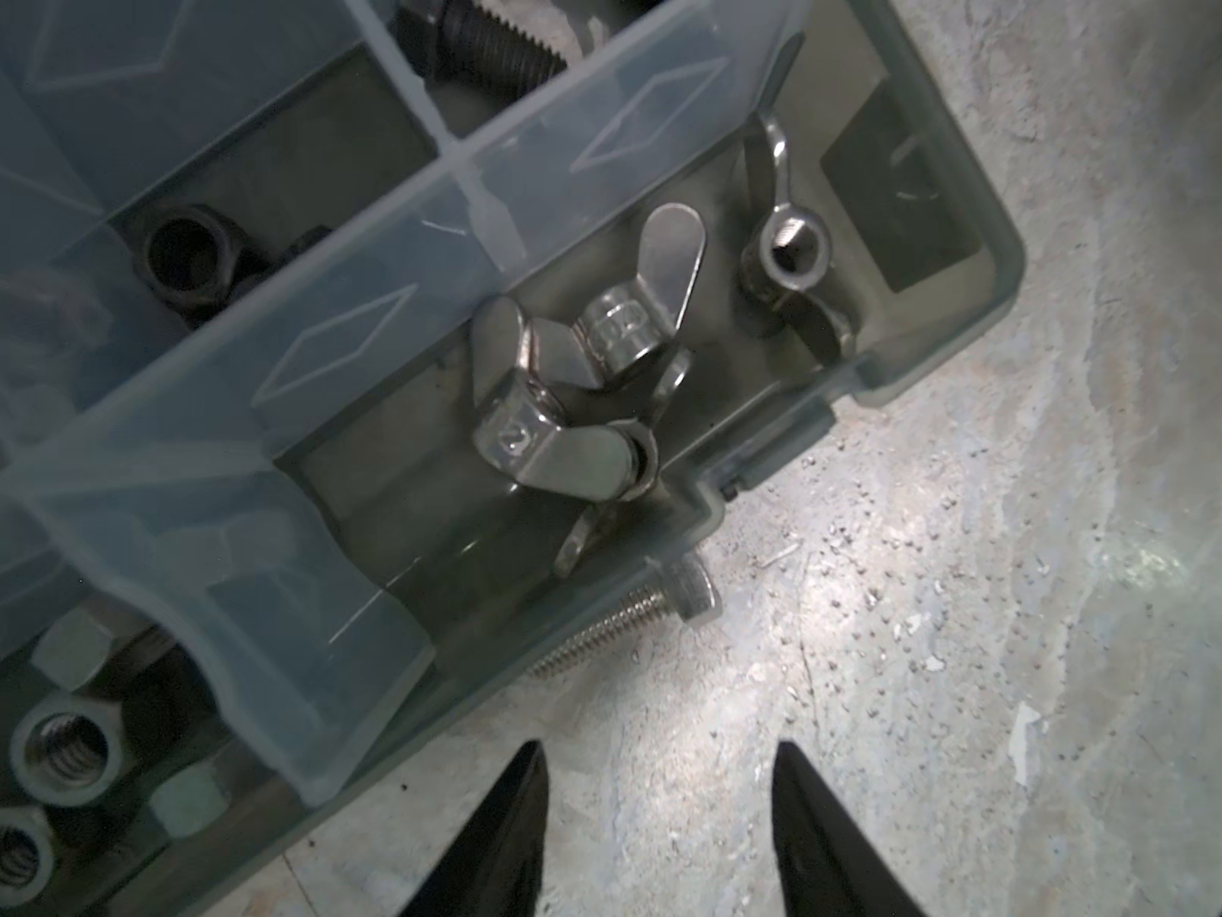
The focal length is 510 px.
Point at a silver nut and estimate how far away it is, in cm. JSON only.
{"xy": [71, 753], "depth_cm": 11.9}
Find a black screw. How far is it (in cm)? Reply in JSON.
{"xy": [453, 40], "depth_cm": 11.0}
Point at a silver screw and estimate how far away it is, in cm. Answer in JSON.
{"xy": [687, 594], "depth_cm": 11.3}
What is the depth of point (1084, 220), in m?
0.142
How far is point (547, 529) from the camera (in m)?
0.132
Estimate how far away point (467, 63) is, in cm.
11.3
